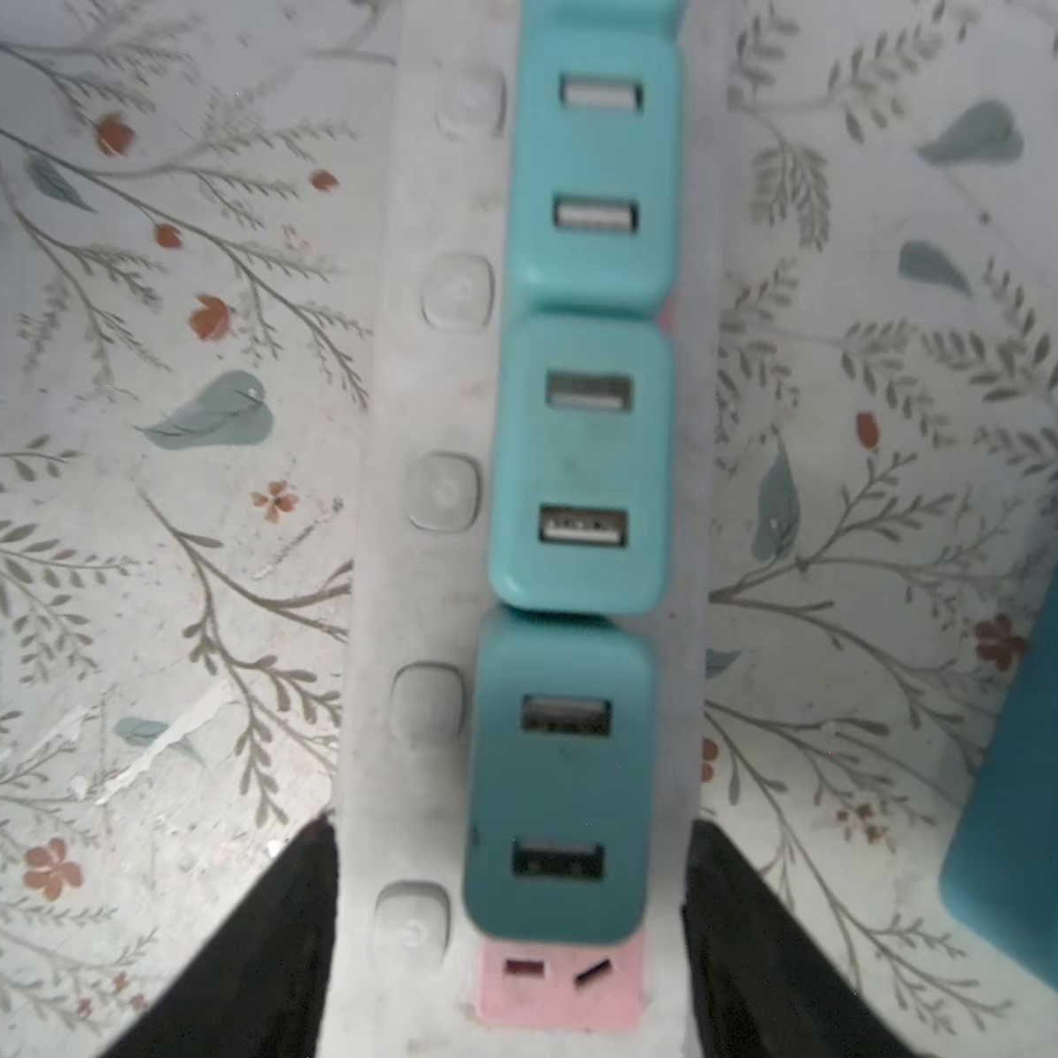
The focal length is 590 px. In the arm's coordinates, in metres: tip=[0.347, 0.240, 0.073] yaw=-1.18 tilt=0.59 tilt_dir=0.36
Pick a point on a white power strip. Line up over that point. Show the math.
White power strip: pixel (406, 953)
Going straight down, the gripper lands at: (506, 854)
Error right in the picture: about -0.020 m
Error up in the picture: about -0.030 m
Picture right, in the arm's axes = (cos(yaw), sin(yaw)) = (cos(-1.18), sin(-1.18)) = (0.381, -0.925)
Picture up, in the arm's axes = (-sin(yaw), cos(yaw)) = (0.925, 0.381)
Move = error right * picture right + error up * picture up = -0.020 * (0.381, -0.925) + (-0.030) * (0.925, 0.381) = (-0.035, 0.007) m
Target = tip + move = (0.347, 0.240) + (-0.035, 0.007) = (0.312, 0.247) m
Length of the move = sqrt((-0.035)^2 + 0.007^2) = 0.036 m
Lined up before the move (within 0.02 m)? 0.036 >= 0.02, so no
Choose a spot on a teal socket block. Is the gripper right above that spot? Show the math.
Teal socket block: pixel (564, 674)
Going straight down, the gripper lands at: (506, 854)
Error right in the picture: about 0.008 m
Error up in the picture: about 0.028 m
Picture right, in the arm's axes = (cos(yaw), sin(yaw)) = (cos(-1.18), sin(-1.18)) = (0.381, -0.925)
Picture up, in the arm's axes = (-sin(yaw), cos(yaw)) = (0.925, 0.381)
Move = error right * picture right + error up * picture up = 0.008 * (0.381, -0.925) + 0.028 * (0.925, 0.381) = (0.029, 0.003) m
Target = tip + move = (0.347, 0.240) + (0.029, 0.003) = (0.376, 0.243) m
Length of the move = sqrt(0.029^2 + 0.003^2) = 0.029 m
Lined up (within 0.02 m)? 0.029 >= 0.02, so no
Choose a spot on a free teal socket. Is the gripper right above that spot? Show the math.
Free teal socket: pixel (599, 156)
Going straight down, the gripper lands at: (506, 854)
Error right in the picture: about 0.013 m
Error up in the picture: about 0.098 m
Picture right, in the arm's axes = (cos(yaw), sin(yaw)) = (cos(-1.18), sin(-1.18)) = (0.381, -0.925)
Picture up, in the arm's axes = (-sin(yaw), cos(yaw)) = (0.925, 0.381)
Move = error right * picture right + error up * picture up = 0.013 * (0.381, -0.925) + 0.098 * (0.925, 0.381) = (0.096, 0.025) m
Target = tip + move = (0.347, 0.240) + (0.096, 0.025) = (0.443, 0.265) m
Length of the move = sqrt(0.096^2 + 0.025^2) = 0.099 m
Lined up (within 0.02 m)? 0.099 >= 0.02, so no
